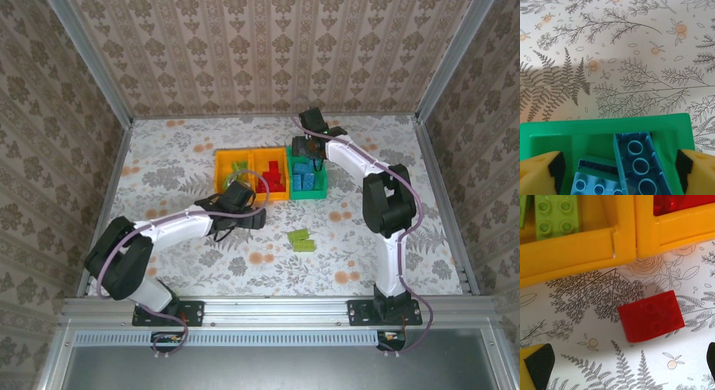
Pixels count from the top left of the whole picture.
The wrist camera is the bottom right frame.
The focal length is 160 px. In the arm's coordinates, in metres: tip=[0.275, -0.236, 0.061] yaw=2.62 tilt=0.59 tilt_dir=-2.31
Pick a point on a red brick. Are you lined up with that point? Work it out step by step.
Red brick: pixel (652, 316)
Going straight down, the gripper lands at: (622, 338)
Error right in the picture ≈ 0.021 m
Error up in the picture ≈ 0.019 m
Picture right, in the arm's axes = (cos(yaw), sin(yaw)) = (cos(2.62), sin(2.62)) = (-0.867, 0.498)
Picture up, in the arm's axes = (-sin(yaw), cos(yaw)) = (-0.498, -0.867)
Move = error right × picture right + error up × picture up = 0.021 × (-0.867, 0.498) + 0.019 × (-0.498, -0.867) = (-0.028, -0.006) m
New position = tip + move = (0.275, -0.236) + (-0.028, -0.006) = (0.247, -0.242) m
Distance to move = √((-0.028)² + (-0.006)²) = 0.029 m
Lined up (within 0.02 m)? 0.029 ≥ 0.02, so no
